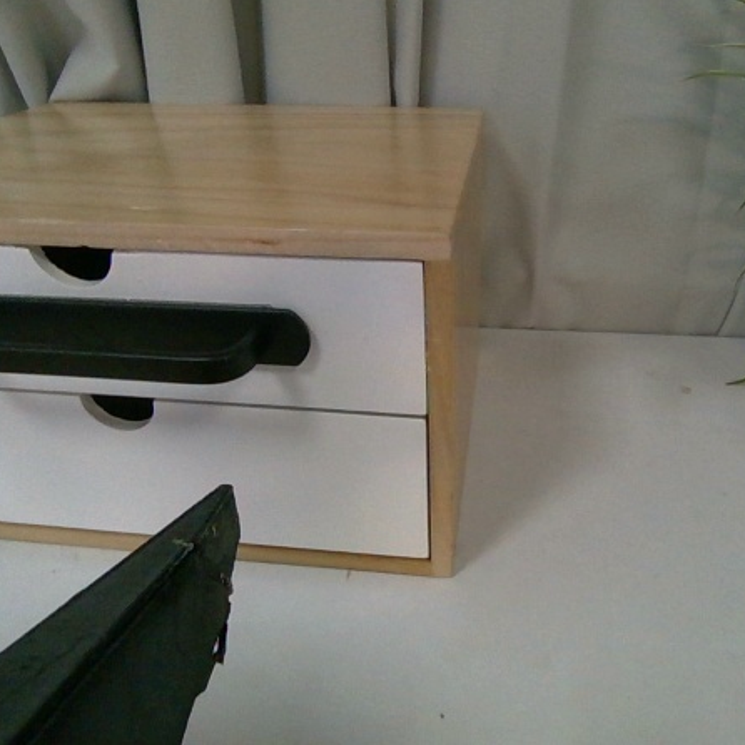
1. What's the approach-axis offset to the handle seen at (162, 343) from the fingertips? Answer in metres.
0.175 metres.
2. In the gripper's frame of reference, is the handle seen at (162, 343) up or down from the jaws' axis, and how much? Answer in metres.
Down: 0.071 metres.
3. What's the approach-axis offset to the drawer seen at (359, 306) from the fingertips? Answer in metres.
0.188 metres.
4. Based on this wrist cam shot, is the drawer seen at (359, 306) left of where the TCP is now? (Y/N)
Y.
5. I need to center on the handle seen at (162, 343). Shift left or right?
Left.
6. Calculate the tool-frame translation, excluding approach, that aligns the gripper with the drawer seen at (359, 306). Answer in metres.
Left: 0.045 metres, then down: 0.059 metres.
